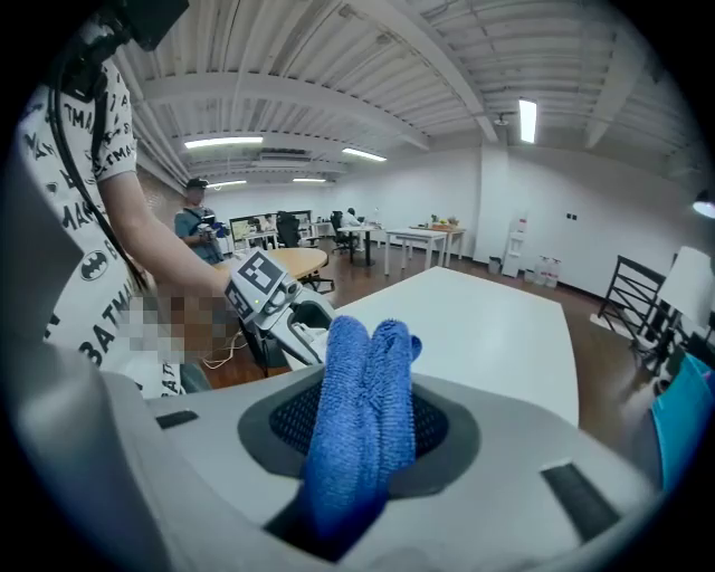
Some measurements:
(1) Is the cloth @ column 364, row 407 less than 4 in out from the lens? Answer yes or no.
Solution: Yes.
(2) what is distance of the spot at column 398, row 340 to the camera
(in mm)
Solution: 81 mm.
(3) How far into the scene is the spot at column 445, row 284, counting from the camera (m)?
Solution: I'd estimate 0.632 m.
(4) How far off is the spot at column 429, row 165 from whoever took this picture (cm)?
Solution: I'd estimate 341.7 cm.
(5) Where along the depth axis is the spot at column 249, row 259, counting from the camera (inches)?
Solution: 8.2 in from the camera.
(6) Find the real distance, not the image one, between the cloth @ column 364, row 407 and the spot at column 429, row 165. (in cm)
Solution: Around 475.1 cm, point to point.
